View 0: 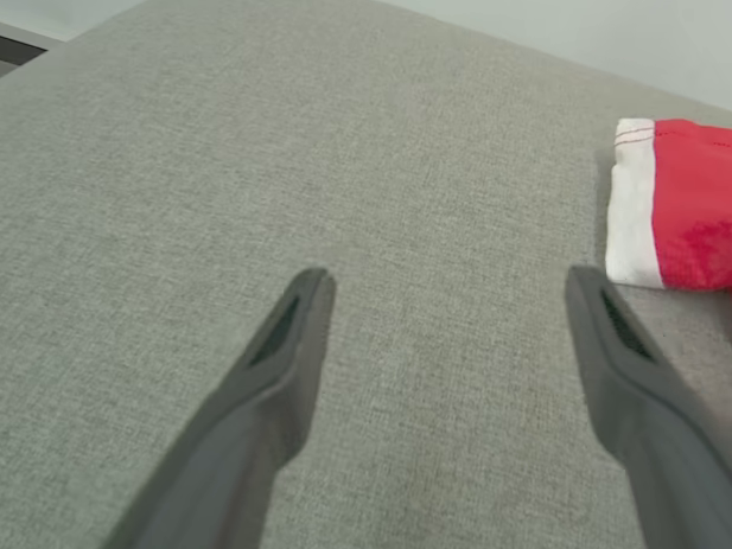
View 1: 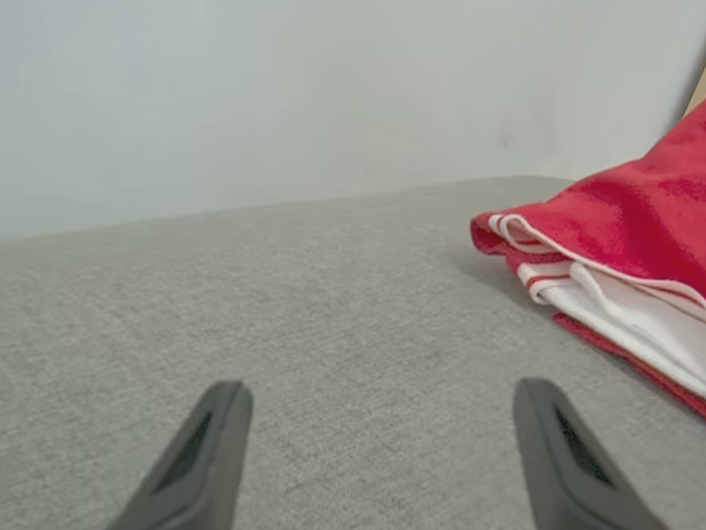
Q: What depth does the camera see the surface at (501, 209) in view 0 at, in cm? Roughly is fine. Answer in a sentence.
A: By my estimate, the surface at (501, 209) in view 0 is 24 cm from the camera.
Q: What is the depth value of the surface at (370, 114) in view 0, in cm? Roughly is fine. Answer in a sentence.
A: The estimated depth of the surface at (370, 114) in view 0 from the camera is 28 cm.
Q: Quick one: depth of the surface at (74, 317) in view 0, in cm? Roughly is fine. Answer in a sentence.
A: The estimated depth of the surface at (74, 317) in view 0 from the camera is 19 cm.
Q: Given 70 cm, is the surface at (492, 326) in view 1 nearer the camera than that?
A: yes
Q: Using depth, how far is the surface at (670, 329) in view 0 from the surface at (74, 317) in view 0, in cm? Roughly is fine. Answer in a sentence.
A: A straight line from the surface at (670, 329) in view 0 to the surface at (74, 317) in view 0 would be 20 cm long.
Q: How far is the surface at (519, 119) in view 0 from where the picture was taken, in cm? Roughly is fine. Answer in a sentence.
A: Along the camera's viewing axis, the surface at (519, 119) in view 0 is 30 cm out.
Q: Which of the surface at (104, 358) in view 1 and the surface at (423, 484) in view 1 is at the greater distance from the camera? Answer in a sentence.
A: Of the surface at (104, 358) in view 1 and the surface at (423, 484) in view 1, the one sitting further away is the surface at (104, 358) in view 1.
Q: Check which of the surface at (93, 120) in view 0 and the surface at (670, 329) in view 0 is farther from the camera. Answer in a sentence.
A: Of the surface at (93, 120) in view 0 and the surface at (670, 329) in view 0, the more remote from the camera is the surface at (93, 120) in view 0.
